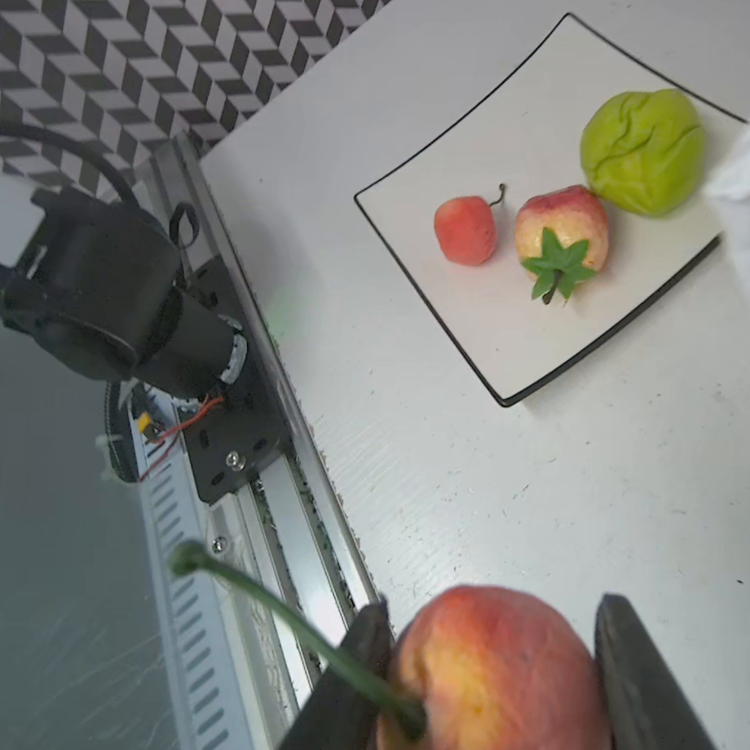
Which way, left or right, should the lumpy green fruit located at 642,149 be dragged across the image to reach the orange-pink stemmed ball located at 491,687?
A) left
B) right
A

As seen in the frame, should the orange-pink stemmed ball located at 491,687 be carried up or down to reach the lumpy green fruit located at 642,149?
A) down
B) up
B

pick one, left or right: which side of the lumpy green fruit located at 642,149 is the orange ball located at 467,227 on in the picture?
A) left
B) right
A

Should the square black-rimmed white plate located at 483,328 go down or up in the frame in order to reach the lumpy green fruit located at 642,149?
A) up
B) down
A

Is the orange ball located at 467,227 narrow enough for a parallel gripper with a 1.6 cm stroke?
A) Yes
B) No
B

